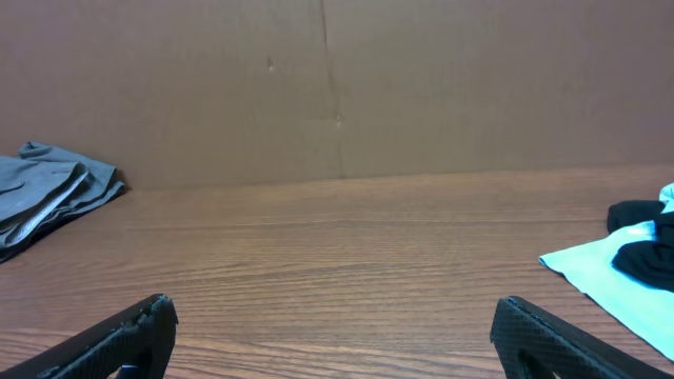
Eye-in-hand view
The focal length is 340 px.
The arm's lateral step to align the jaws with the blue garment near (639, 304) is 26.8 cm right.
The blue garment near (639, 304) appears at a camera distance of 29.8 cm.
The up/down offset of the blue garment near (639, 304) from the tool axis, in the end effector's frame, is 14.6 cm down.
